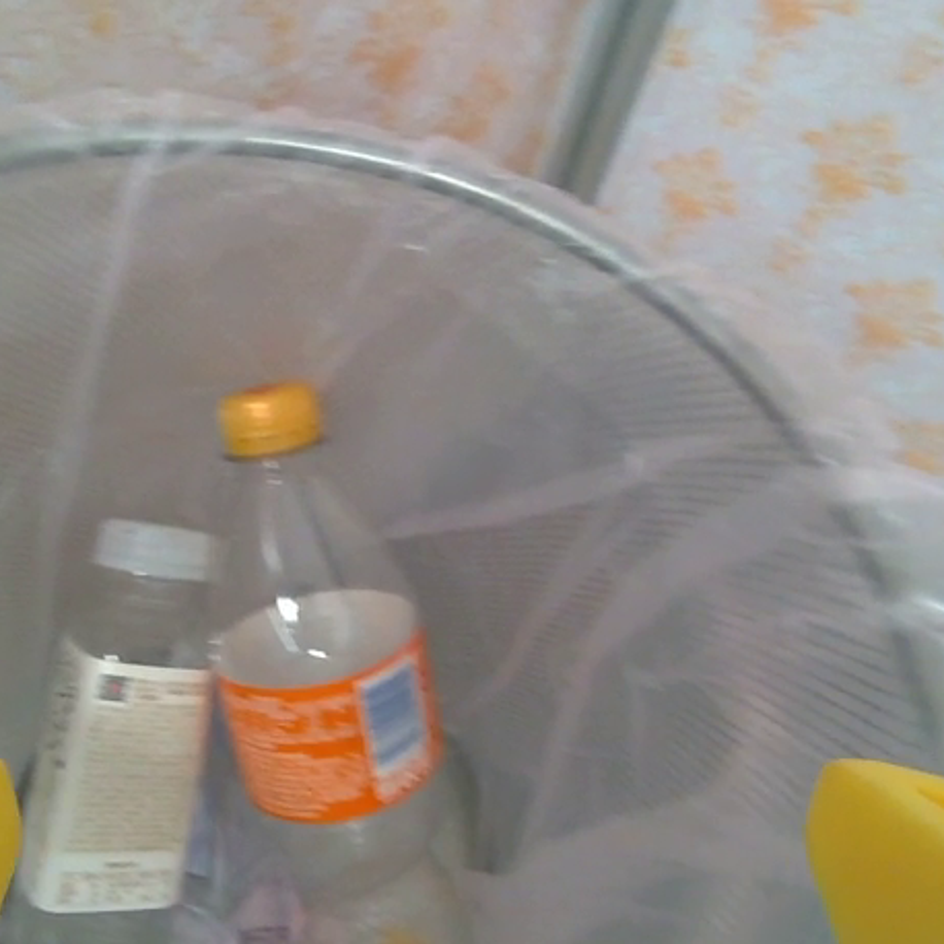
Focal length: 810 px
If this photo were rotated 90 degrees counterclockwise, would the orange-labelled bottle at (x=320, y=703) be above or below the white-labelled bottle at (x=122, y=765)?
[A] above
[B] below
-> A
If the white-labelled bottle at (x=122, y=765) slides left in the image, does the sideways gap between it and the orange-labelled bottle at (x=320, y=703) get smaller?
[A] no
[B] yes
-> A
